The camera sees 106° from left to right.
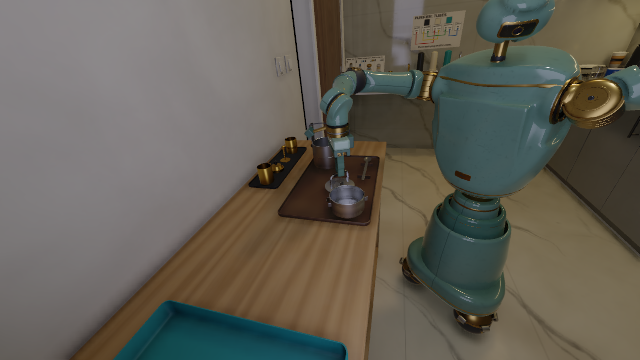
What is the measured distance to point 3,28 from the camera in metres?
0.369

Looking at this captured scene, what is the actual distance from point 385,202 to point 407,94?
132.8cm

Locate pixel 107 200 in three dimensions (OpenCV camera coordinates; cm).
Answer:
(-45.4, 4.4, 52.0)

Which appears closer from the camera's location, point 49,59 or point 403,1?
point 49,59

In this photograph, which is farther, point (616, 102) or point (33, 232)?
point (616, 102)

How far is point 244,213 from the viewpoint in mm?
823

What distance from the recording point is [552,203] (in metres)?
1.954

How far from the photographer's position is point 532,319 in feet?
4.003

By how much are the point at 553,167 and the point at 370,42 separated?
212.0 centimetres

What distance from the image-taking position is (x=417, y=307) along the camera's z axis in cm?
132.4

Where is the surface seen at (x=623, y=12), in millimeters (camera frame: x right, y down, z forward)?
(2527, -1395, 2026)

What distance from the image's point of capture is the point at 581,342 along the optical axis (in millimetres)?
1117

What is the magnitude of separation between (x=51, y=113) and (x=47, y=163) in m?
0.088

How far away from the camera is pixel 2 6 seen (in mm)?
366

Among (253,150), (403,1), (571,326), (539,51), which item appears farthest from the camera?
(403,1)

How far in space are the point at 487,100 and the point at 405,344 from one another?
1127 millimetres

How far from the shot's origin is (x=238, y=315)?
20.21 inches

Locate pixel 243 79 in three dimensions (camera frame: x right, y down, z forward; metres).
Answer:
(-0.301, -0.396, 0.958)

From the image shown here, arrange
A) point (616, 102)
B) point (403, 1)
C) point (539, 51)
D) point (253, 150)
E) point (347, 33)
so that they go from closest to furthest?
point (616, 102), point (539, 51), point (253, 150), point (403, 1), point (347, 33)

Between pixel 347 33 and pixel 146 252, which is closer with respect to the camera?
pixel 146 252

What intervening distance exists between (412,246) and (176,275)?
116.2cm

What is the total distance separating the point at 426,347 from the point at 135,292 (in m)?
1.225

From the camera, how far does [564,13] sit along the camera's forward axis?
212.0 centimetres
